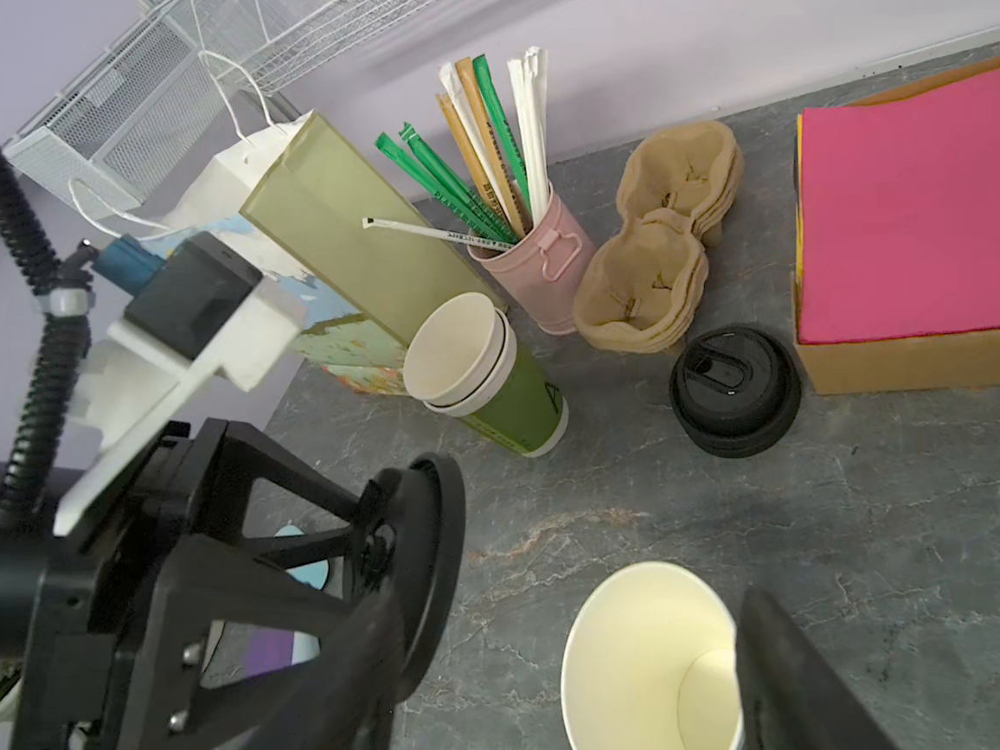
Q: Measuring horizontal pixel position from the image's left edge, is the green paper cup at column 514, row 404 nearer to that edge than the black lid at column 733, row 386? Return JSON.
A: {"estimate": "yes"}
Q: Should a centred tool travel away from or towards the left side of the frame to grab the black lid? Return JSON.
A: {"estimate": "away from"}
